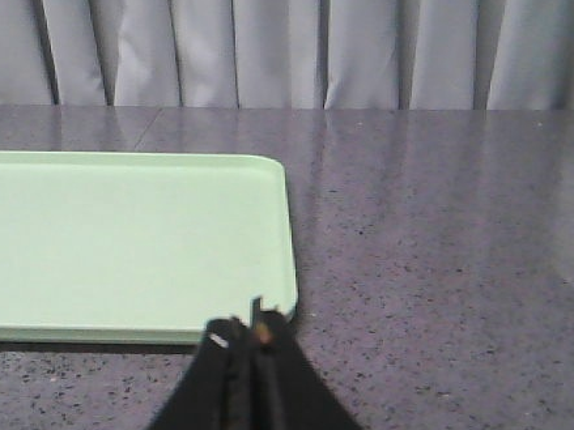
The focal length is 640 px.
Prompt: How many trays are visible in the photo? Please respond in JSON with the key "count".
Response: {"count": 1}

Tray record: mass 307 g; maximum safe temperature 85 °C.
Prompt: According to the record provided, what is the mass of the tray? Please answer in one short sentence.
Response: The mass of the tray is 307 g.

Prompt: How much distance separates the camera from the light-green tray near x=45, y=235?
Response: Approx. 0.396 m

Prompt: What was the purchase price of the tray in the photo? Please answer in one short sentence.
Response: The price of the tray cannot be determined from the photo.

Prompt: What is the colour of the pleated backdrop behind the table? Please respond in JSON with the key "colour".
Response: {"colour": "grey"}

